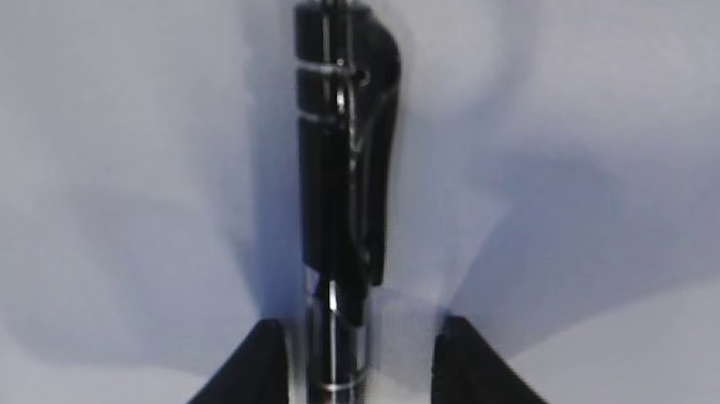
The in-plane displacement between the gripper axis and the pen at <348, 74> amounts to 0.1 cm left and 5.3 cm up.
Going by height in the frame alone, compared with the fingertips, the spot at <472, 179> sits higher.
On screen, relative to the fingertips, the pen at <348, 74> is higher.
